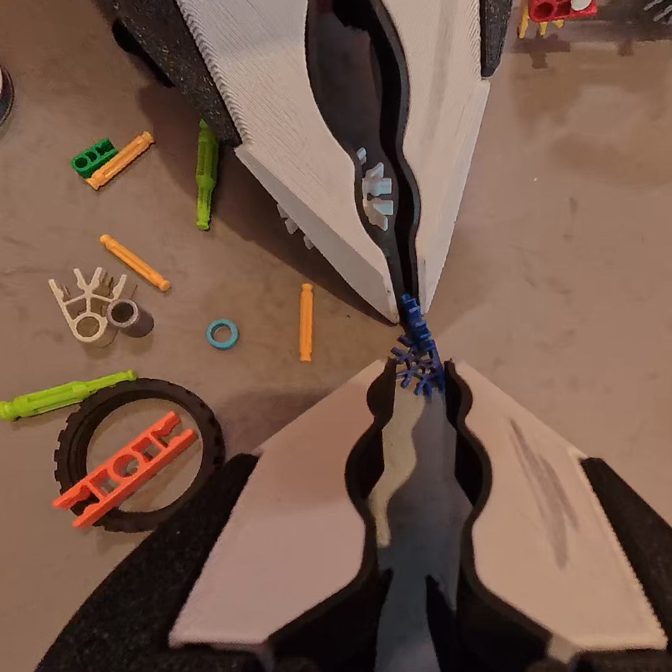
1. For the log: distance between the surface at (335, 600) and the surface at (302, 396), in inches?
They're about 3.7 in apart.
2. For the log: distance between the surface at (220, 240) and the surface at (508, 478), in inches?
They're about 5.0 in apart.
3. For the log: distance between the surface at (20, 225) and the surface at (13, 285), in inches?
They're about 0.8 in apart.
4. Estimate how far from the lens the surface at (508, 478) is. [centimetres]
I'd say 8.2 cm.
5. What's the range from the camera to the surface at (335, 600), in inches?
Roughly 2.5 in from the viewpoint.
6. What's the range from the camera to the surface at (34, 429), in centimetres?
Estimated at 16.0 cm.
